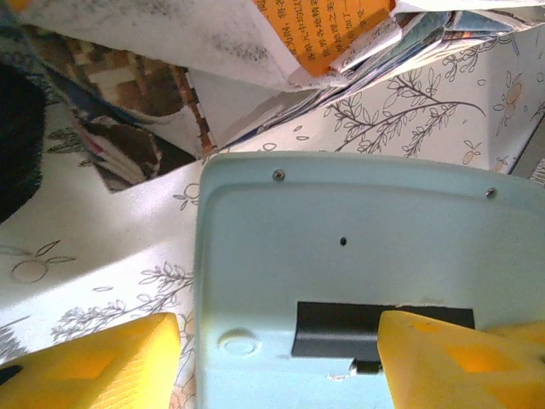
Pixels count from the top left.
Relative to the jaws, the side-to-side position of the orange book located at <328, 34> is 1.3 centimeters to the right.
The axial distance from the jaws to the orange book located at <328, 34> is 3.9 centimeters.
